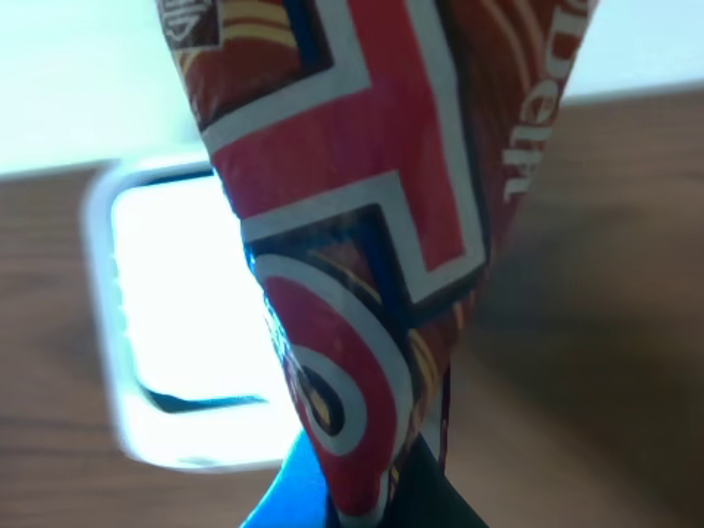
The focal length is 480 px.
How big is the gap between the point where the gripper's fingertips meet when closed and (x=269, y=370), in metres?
0.075

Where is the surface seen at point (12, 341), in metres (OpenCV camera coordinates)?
(-0.177, 0.040, 0.245)

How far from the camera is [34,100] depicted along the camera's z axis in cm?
20.0

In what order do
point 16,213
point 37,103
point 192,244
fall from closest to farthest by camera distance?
1. point 192,244
2. point 37,103
3. point 16,213

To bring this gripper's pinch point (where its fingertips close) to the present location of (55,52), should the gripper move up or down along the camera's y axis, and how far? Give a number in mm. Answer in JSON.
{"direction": "up", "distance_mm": 115}

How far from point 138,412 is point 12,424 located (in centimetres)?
11.9

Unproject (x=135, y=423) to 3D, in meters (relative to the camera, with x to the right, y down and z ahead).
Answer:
(-0.075, 0.055, 0.164)

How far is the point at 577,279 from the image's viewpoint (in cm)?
23.5

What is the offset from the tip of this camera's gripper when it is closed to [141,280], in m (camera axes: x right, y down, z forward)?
(-0.071, -0.029, 0.067)

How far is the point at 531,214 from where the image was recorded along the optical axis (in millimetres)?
247

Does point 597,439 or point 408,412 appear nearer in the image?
point 408,412

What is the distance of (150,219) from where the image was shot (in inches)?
6.44

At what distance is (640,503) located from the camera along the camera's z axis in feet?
0.672

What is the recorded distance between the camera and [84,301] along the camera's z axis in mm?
248

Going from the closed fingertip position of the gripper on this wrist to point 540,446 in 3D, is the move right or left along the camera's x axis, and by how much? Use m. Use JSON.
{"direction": "right", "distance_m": 0.086}

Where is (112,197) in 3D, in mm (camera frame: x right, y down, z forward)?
(-85, -24, 168)

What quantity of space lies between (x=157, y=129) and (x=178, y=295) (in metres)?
0.107

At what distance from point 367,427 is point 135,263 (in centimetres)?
12.9

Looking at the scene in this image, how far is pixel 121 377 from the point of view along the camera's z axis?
6.43 inches

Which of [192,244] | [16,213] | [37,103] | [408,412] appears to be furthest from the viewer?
[16,213]

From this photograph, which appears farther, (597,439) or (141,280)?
(597,439)

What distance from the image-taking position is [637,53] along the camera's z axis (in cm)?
23.3

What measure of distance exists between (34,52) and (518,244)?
0.226 metres

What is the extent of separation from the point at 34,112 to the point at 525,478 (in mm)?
271

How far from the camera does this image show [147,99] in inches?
8.12

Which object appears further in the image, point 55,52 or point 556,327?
point 556,327

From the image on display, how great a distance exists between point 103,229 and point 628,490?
239 millimetres
